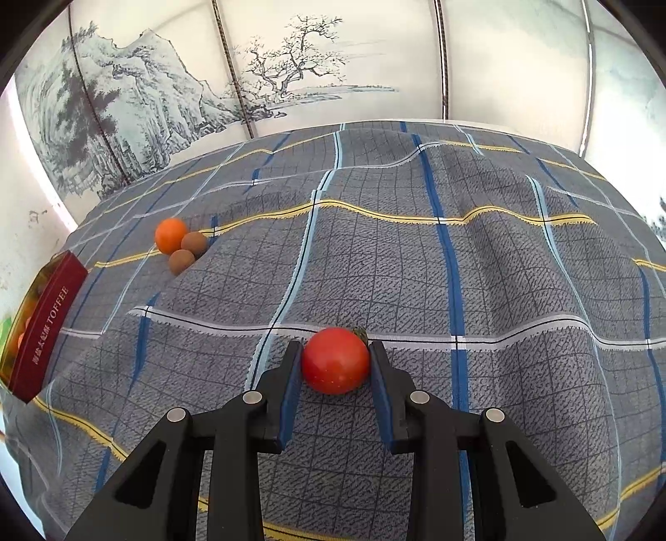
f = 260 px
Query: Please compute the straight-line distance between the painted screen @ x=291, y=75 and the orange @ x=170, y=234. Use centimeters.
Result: 50.4
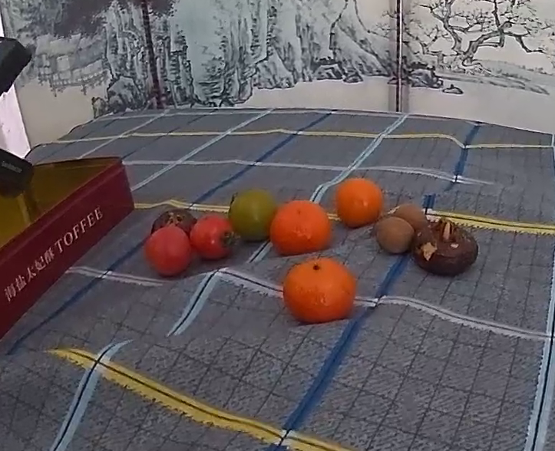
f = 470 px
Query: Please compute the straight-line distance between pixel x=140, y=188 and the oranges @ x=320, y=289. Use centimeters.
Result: 30.1
